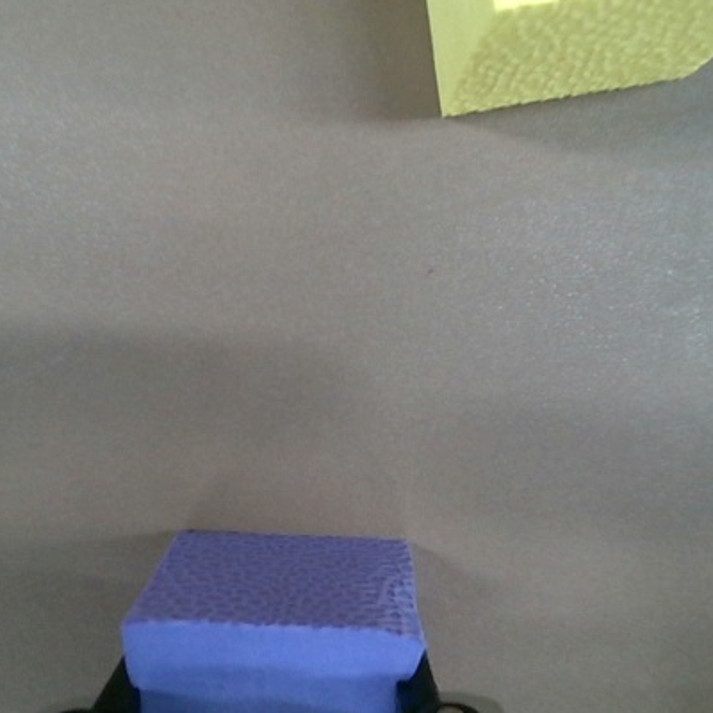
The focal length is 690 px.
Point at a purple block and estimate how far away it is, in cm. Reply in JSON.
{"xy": [273, 644], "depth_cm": 12.7}
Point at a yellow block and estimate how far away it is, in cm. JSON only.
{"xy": [519, 40], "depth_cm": 12.6}
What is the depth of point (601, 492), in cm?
18.0
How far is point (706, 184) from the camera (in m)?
0.171
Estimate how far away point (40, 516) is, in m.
0.186
